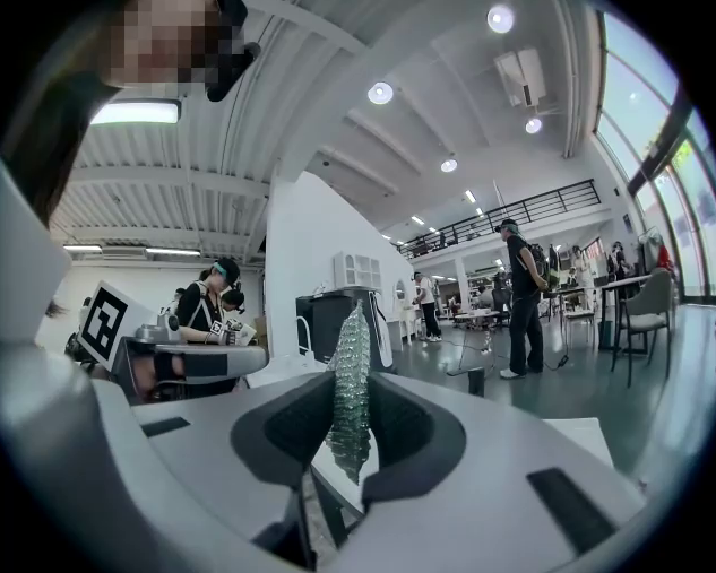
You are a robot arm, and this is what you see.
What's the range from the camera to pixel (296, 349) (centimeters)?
138.2 centimeters.
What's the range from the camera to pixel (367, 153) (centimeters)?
468.2 centimeters.
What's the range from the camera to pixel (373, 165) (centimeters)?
520.9 centimeters.
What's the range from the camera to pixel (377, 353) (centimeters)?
143.9 centimeters.
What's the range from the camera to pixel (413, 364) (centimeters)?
217.1 centimeters.
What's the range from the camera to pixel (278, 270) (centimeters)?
142.0 centimeters.
